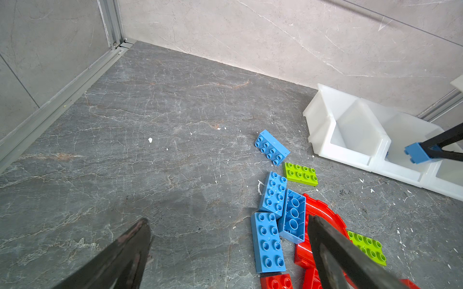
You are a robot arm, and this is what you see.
Suppose someone mistakenly exchanged the positions of the lime green studded plastic brick @ <369, 245> and the blue brick @ <266, 236>. Would the lime green studded plastic brick @ <369, 245> end up on the right or left of the blue brick @ <266, 236> from this camera's view?
A) left
B) right
A

Would moving the gripper leftward in the image take it from the blue brick @ <266, 236> toward the lime green studded plastic brick @ <369, 245>?
A) yes
B) no
B

